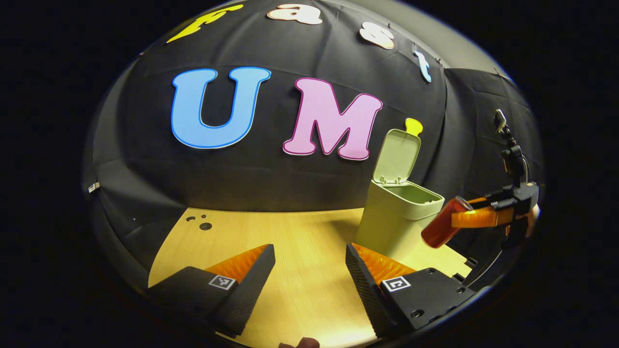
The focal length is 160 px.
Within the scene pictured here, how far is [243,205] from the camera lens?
1.926ft

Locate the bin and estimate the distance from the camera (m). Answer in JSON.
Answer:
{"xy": [396, 217], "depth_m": 0.331}

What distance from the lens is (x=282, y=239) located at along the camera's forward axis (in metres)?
0.495

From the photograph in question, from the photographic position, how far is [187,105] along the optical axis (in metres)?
0.332

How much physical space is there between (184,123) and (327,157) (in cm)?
54.2

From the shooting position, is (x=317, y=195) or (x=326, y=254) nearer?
(x=326, y=254)

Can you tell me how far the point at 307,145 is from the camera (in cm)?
52.9

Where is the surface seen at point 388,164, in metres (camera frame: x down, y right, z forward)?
(-0.051, 0.264, 0.463)

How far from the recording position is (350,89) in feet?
1.549

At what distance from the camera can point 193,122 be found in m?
0.371

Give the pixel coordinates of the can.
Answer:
[442, 223]

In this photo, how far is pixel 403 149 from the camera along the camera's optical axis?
45.5 centimetres

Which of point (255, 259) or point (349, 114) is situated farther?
point (349, 114)

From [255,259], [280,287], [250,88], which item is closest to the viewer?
[255,259]

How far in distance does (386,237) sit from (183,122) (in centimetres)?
74.2

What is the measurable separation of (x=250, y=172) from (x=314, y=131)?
28.0 centimetres

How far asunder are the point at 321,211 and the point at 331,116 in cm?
47.1

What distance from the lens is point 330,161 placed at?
58.5cm

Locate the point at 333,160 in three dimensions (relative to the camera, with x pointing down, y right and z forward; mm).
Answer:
(-76, 97, 586)
